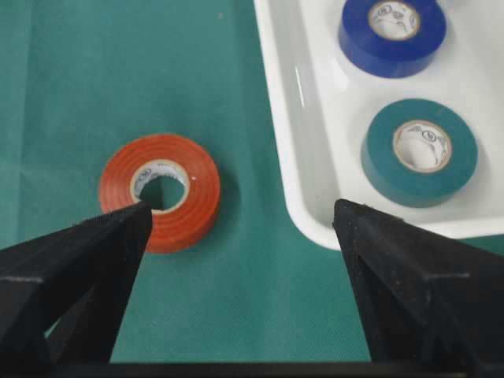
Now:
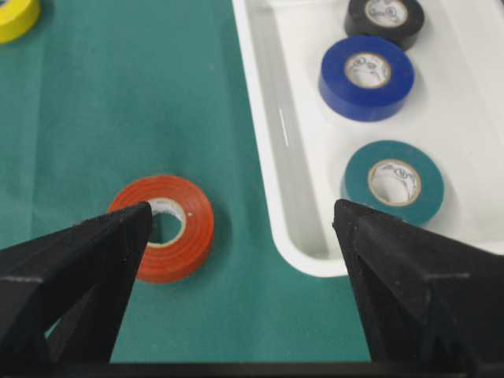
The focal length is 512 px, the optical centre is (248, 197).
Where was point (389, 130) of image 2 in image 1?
[416, 87]
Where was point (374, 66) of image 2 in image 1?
[401, 16]
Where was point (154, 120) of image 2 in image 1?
[155, 74]
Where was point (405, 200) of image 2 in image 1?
[434, 166]
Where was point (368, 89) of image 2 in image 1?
[394, 41]
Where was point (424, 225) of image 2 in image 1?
[453, 193]
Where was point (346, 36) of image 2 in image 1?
out of view
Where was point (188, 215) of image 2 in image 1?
[192, 179]
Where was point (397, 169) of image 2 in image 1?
[425, 131]
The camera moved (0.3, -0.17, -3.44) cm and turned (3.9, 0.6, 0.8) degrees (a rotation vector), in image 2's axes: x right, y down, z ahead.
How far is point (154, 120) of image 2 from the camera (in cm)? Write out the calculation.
In image 1: (155, 74)
Lens distortion: small
Without the rotation = (155, 74) rotated by (-3.9, -0.6, -0.8) degrees = (149, 111)
Shift in y = 111 − 120 = -9 px, too small to triangulate
Depth by eye ≈ 40.1 cm
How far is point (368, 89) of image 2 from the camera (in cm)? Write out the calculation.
In image 1: (394, 41)
Lens distortion: small
Without the rotation = (394, 41) rotated by (-3.9, -0.6, -0.8) degrees = (384, 77)
Shift in x = 384 − 368 = 16 px
Pixels from centre = 384 − 248 = 136 px
Depth = (focal length × move right − pixels from centre × move ahead) ÷ shift = (512 × 0.3 − 136 × (-3.44)) ÷ 16 = (153.6 − (-467.84)) ÷ 16 = 621.44 ÷ 16 = 38.8 cm
